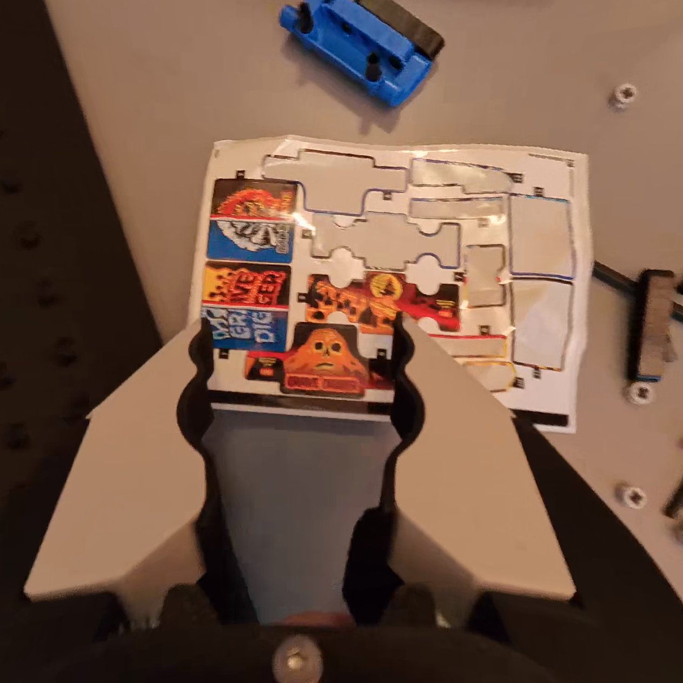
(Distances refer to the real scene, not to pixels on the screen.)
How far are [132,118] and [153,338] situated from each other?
0.092 metres

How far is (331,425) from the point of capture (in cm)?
15.9

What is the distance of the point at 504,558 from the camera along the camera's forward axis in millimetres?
66

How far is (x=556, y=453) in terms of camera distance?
0.283 ft

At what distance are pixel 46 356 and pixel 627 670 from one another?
6.36 inches

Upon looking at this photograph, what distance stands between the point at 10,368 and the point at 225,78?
13.8 cm

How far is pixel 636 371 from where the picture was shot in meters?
0.163

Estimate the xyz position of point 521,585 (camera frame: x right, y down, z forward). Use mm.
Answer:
(25, 35, 62)

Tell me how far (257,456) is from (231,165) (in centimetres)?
11.3

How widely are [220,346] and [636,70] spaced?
0.193 meters

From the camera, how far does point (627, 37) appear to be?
0.188 m

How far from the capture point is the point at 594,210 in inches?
6.97

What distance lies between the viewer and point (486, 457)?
0.084 meters

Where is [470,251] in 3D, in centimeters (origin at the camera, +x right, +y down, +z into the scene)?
(4.8, -3.3, 17.1)

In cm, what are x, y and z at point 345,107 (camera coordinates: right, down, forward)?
(0.0, -9.2, 17.9)

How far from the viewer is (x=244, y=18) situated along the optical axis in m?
0.183

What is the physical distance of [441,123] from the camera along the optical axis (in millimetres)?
180

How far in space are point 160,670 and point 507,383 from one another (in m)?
0.144
